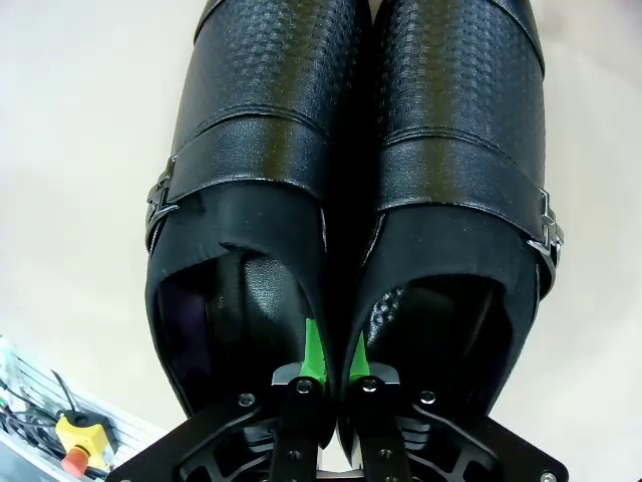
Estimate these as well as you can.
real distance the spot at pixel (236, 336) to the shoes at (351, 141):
3.2 inches.
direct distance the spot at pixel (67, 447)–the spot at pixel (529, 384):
23.6 inches.
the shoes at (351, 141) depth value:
4.4 inches.
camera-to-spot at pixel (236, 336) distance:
5.2 inches.
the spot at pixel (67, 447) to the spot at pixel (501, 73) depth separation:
11.6 inches.
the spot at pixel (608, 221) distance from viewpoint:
6.5 inches.
